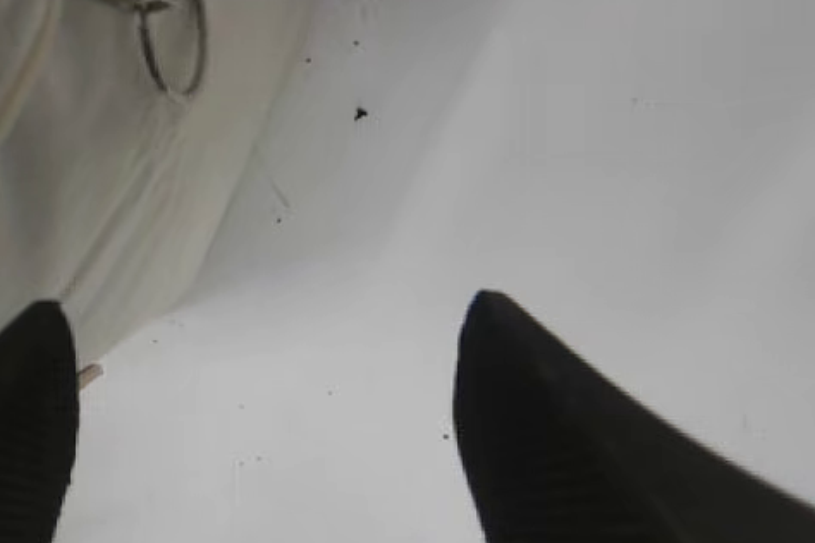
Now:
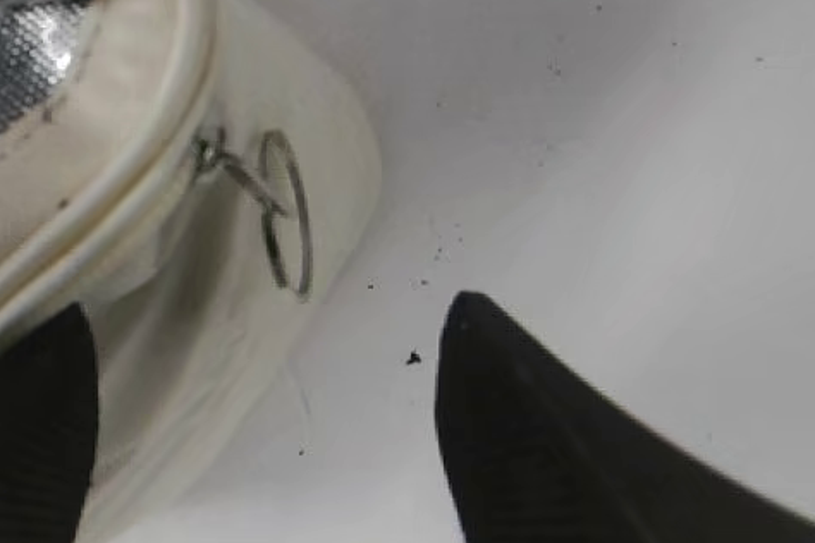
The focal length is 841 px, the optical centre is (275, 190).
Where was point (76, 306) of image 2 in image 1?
on the gripper
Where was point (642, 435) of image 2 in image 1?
on the gripper
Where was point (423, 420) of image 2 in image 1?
[379, 168]
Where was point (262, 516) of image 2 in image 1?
[257, 284]
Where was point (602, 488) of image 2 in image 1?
on the gripper
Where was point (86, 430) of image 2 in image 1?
on the gripper
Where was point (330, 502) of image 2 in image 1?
[313, 258]
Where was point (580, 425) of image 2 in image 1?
on the gripper
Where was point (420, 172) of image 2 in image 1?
out of view
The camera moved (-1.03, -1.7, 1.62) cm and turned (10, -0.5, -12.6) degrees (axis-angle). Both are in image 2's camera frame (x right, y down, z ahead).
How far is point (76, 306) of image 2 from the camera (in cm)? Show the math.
In image 1: it moves with the camera, so can't triangulate
Depth by eye ≈ 11.3 cm
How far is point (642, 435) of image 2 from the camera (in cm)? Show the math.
In image 1: it moves with the camera, so can't triangulate
Depth by eye ≈ 8.3 cm
